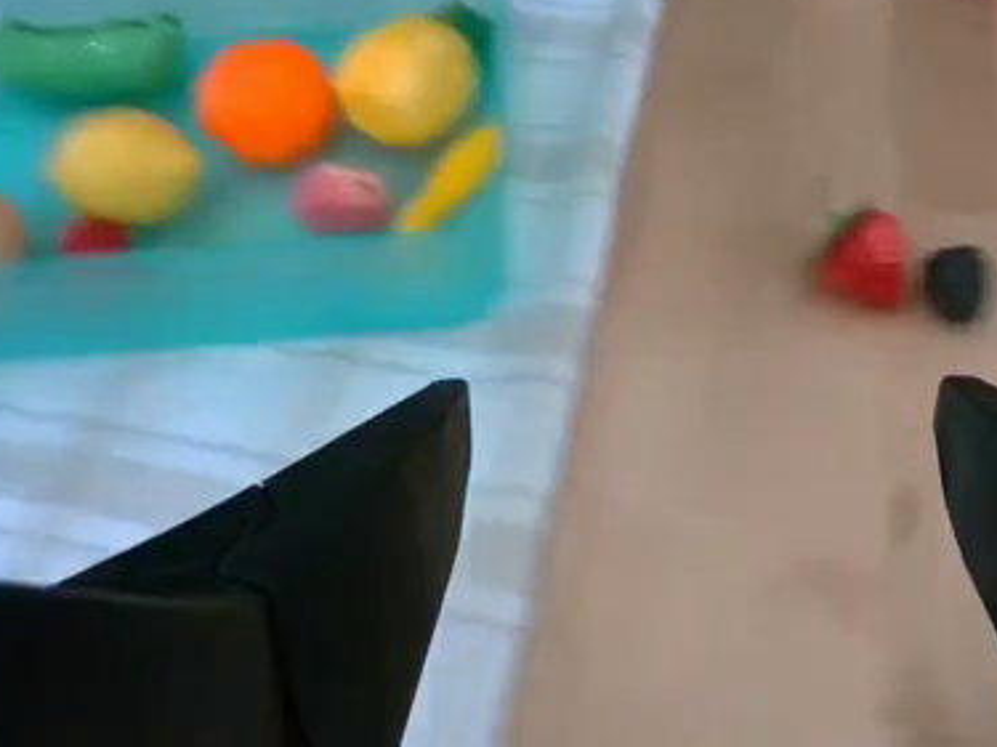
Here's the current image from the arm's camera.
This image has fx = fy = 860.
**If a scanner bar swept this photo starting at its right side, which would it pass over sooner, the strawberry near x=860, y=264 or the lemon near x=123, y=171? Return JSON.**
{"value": "the strawberry"}

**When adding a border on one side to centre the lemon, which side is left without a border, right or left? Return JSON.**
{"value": "right"}

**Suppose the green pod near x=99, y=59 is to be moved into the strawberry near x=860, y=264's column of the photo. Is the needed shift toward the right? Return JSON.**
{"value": "yes"}

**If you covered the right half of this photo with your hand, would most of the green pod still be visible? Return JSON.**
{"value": "yes"}

